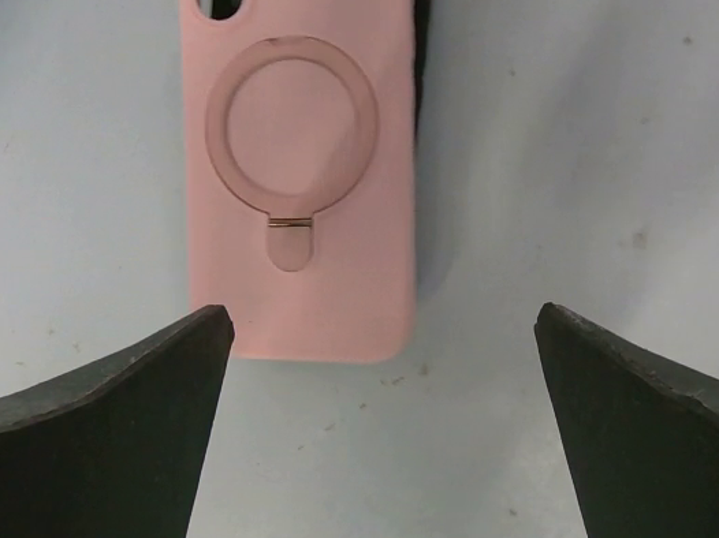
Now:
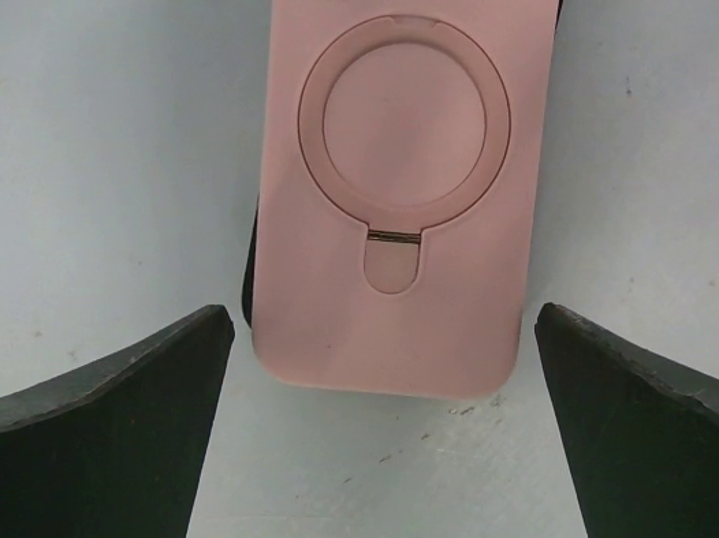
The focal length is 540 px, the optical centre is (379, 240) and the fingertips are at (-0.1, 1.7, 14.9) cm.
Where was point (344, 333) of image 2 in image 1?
[261, 309]
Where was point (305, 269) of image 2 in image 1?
[223, 257]
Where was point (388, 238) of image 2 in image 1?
[285, 224]
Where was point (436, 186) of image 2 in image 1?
[320, 175]
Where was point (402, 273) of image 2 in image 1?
[299, 253]
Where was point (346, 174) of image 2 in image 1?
[248, 174]
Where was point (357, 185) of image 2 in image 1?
[257, 181]
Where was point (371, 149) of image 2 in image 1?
[265, 150]
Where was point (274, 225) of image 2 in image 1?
[196, 223]
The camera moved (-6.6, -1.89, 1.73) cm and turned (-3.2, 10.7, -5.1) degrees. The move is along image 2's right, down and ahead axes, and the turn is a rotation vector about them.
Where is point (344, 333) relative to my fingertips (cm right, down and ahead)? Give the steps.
Same point in image 1: (261, 309)
Lens distortion: small
Corrected for the turn = (261, 309) rotated by (3.2, -10.7, 5.1) degrees = (146, 266)
Shift in x = 146 − 344 = -198 px
Pixels from centre = 146 − 379 = -233 px
Depth = (focal length × move right − pixels from centre × move ahead) / shift = (540 × (-6.6) − (-233) × 1.73) / (-198) = (-3564 − (-403.09)) / (-198) = -3160.91 / (-198) = 16.0 cm
Right of the camera = (x − centre x) × depth / focal length = (344 − 379) × 16.0 / 540 = -1.0 cm
Down from the camera = (y − centre y) × depth / focal length = (333 − 240) × 16.0 / 540 = 2.8 cm
From the fingertips = (right, down, depth) − fingertips = (-1.0, 2.8, 16.0) − (-0.1, 1.7, 14.9) = (-0.9, 1.1, 1.1) cm
Would the fingertips close on that exact spot? maybe
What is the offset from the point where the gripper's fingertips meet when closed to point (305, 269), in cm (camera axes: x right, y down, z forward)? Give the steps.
Same point in image 1: (223, 257)
Lens distortion: small
Corrected for the turn = (223, 257) rotated by (3.2, -10.7, 5.1) degrees = (106, 207)
Shift in x = 106 − 305 = -199 px
Pixels from centre = 106 − 379 = -273 px
Depth = (focal length × move right − pixels from centre × move ahead) / shift = (540 × (-6.6) − (-273) × 1.73) / (-199) = (-3564 − (-472.29)) / (-199) = -3091.71 / (-199) = 15.5 cm
Right of the camera = (x − centre x) × depth / focal length = (305 − 379) × 15.5 / 540 = -2.1 cm
Down from the camera = (y − centre y) × depth / focal length = (269 − 240) × 15.5 / 540 = 0.8 cm
From the fingertips = (right, down, depth) − fingertips = (-2.1, 0.8, 15.5) − (-0.1, 1.7, 14.9) = (-2.0, -0.9, 0.6) cm
Would the fingertips close on that exact spot? maybe
